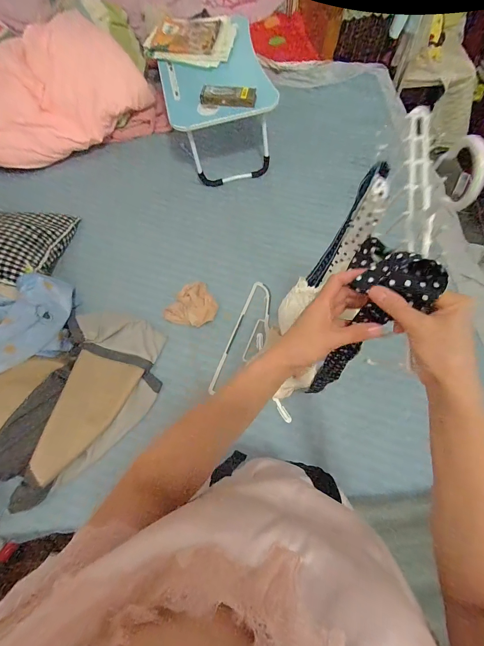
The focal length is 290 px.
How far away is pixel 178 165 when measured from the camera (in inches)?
47.62

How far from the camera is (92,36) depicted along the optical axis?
4.004 ft

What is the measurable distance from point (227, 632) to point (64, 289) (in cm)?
102.9

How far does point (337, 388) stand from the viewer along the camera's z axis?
2.899 ft

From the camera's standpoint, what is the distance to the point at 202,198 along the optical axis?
119.2 cm

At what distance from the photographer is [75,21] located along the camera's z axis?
124.6 centimetres

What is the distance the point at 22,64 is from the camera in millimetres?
1190

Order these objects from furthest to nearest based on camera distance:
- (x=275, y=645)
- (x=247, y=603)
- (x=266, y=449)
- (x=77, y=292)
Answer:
(x=77, y=292), (x=266, y=449), (x=247, y=603), (x=275, y=645)

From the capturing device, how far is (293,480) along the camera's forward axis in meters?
0.382

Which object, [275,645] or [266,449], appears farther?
[266,449]

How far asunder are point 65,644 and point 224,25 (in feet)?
5.447

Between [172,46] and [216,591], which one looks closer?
[216,591]

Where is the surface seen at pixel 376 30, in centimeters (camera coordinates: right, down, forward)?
(64.1, -139.7, 141.0)

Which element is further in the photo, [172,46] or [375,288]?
[172,46]

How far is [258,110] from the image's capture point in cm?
100.2

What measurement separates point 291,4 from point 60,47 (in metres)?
1.168

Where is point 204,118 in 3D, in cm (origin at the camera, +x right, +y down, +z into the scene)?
(-13.3, -72.2, 104.1)

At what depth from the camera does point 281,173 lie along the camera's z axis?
1.179 meters

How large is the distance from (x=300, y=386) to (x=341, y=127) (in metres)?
1.059

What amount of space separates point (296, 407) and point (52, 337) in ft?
2.472

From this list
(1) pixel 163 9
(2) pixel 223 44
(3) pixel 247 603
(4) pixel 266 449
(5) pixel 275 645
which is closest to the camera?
(5) pixel 275 645

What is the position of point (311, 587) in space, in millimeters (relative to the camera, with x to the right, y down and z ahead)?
(53, 202, 225)

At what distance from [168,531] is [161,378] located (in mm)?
698
